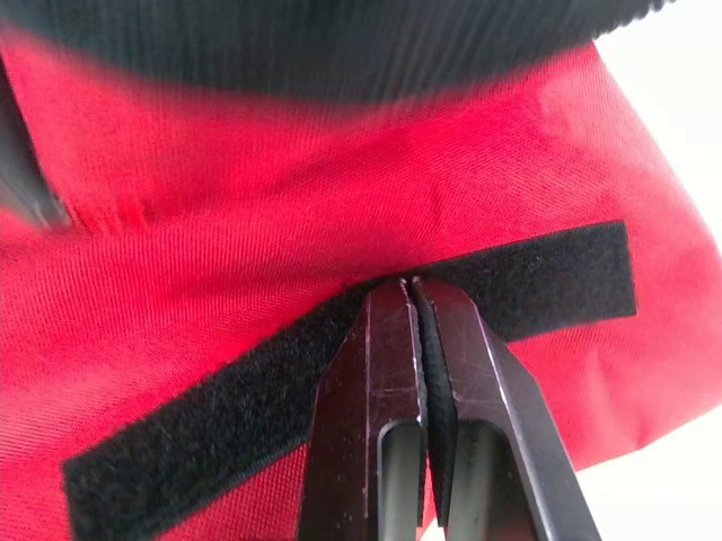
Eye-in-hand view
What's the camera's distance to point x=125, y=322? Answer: 3 inches
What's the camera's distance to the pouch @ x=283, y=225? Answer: 3 inches
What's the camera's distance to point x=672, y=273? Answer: 4 inches
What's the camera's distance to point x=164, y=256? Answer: 3 inches
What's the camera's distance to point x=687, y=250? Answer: 4 inches
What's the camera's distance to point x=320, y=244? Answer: 4 inches
